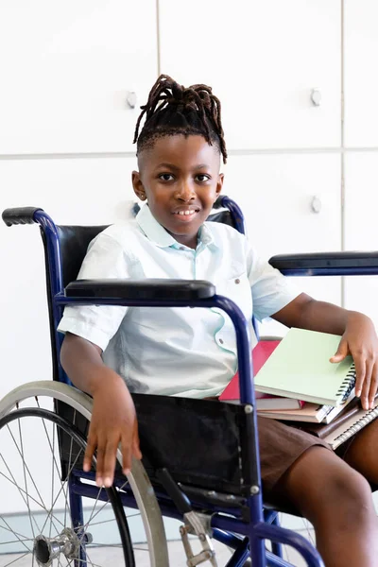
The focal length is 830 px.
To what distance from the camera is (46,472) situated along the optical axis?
213 cm

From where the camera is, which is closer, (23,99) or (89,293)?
(89,293)

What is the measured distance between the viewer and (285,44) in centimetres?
208

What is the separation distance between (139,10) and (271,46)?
34 cm

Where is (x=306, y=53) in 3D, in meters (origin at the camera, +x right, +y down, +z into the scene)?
(0.30, -0.58, 2.09)

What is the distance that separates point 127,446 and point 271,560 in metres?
0.42

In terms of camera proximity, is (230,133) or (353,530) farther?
(230,133)

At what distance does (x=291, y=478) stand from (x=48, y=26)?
1.36 metres

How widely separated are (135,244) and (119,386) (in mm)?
326

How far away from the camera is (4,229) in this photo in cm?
204

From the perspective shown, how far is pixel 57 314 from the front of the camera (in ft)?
4.20

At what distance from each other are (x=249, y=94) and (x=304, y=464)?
1224 mm

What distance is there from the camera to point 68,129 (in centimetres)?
205

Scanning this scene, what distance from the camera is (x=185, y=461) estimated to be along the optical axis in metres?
1.10

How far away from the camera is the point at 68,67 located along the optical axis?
6.68 feet

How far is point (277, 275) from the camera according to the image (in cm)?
147

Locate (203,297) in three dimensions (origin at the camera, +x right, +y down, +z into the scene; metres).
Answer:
(0.02, 0.02, 0.97)

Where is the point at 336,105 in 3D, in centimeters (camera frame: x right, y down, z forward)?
(38, -46, 212)

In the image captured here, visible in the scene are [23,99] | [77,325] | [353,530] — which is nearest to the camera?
[353,530]

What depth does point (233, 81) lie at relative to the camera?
2078 mm

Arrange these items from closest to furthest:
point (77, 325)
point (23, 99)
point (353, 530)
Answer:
point (353, 530) < point (77, 325) < point (23, 99)

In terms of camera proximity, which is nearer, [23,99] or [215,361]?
[215,361]

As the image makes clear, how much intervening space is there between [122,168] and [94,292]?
102cm
